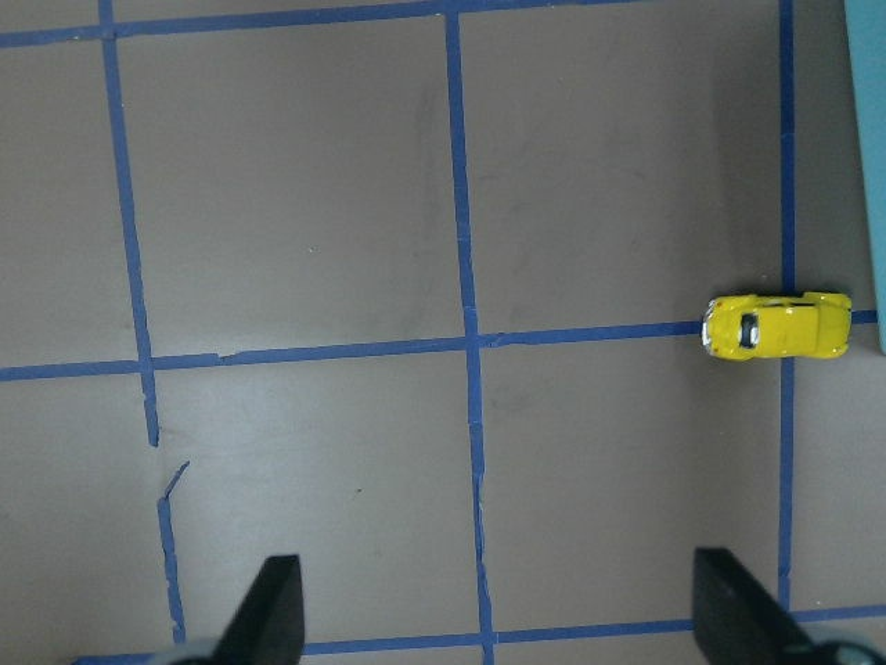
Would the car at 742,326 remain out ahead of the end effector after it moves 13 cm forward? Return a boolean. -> True
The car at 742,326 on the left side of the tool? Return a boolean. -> False
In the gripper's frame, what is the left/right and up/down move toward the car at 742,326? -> Right: 19.3 cm, up: 3.0 cm
